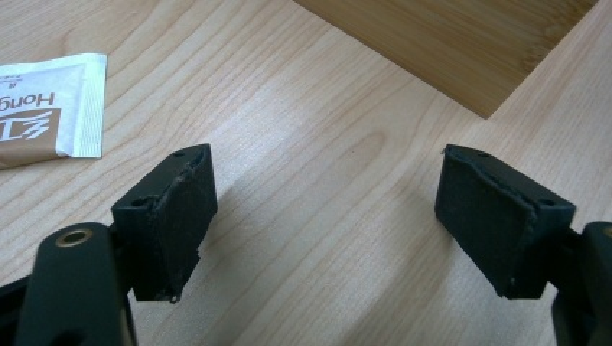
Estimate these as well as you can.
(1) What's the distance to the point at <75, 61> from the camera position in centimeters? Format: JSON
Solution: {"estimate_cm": 12.6}
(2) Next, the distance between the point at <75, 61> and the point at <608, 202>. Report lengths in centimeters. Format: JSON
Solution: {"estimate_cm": 20.5}
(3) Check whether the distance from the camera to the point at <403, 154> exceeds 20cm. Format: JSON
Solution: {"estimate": false}
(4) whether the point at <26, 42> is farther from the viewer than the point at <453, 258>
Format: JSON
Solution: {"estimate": true}
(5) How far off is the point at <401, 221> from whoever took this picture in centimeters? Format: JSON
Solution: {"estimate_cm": 10.1}
